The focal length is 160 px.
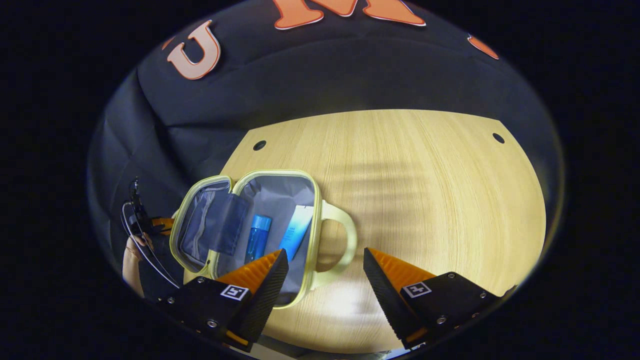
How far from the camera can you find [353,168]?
1.242ft

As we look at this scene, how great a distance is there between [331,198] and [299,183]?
0.08 m

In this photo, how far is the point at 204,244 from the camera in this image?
31.0cm

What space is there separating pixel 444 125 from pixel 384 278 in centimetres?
54.3

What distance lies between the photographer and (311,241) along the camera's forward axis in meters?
0.23

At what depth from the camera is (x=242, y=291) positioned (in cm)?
6.5

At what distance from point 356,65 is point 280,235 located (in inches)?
20.28

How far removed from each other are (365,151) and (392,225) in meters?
0.22

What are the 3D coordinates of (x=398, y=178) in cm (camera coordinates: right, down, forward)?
(17.1, -1.6, 32.8)

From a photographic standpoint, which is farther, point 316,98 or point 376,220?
point 316,98

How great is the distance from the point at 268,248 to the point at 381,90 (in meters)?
0.56

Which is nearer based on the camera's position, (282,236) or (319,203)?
(319,203)

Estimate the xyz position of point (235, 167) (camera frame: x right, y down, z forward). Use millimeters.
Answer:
(-320, -74, 545)

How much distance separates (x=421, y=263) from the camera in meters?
0.21

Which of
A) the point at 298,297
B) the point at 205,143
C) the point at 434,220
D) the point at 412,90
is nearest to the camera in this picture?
the point at 298,297

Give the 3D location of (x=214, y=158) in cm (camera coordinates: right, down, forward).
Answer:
(-58.5, -16.6, 74.6)

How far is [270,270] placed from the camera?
10.5 cm

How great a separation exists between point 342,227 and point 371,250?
16.9 cm

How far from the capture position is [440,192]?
276 mm

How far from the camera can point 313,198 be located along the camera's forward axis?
1.051ft

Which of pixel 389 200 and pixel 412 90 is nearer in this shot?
pixel 389 200

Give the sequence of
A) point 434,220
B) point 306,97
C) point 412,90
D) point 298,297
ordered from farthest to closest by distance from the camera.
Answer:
point 306,97, point 412,90, point 434,220, point 298,297

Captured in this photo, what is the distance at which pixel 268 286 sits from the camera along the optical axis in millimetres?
85
